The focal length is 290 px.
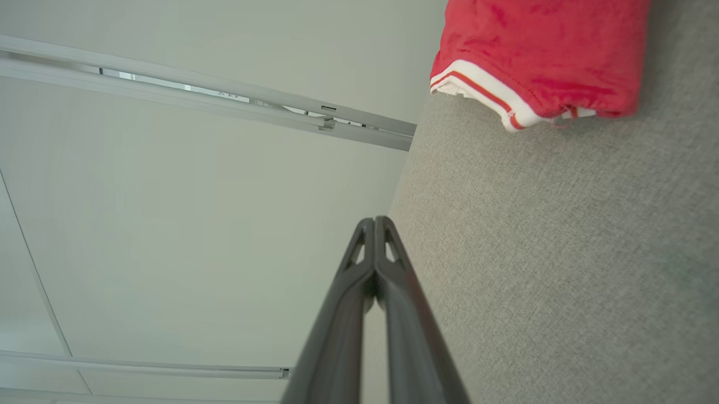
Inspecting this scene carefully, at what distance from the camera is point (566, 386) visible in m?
0.145

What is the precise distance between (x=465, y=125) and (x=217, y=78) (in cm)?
58.3

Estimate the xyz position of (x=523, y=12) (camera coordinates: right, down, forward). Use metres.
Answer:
(0.089, -0.103, 0.152)

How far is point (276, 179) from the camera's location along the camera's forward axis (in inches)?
30.13

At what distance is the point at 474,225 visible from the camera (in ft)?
0.766

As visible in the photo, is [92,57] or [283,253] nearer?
[92,57]

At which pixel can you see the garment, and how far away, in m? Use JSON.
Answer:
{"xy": [547, 46], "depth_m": 0.142}

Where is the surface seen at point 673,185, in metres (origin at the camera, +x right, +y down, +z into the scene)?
(0.131, -0.007, 0.114)

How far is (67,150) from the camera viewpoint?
64.9cm

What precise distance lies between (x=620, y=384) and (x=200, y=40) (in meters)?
0.784

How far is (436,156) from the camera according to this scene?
0.322 meters

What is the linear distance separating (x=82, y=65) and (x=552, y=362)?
34.67 inches

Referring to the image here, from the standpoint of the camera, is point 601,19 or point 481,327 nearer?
point 601,19

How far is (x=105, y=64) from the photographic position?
0.582 metres

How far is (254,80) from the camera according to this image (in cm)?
66.2

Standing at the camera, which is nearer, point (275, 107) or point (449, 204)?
point (449, 204)

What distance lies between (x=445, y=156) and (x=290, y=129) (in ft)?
1.621

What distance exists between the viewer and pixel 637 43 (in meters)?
0.115
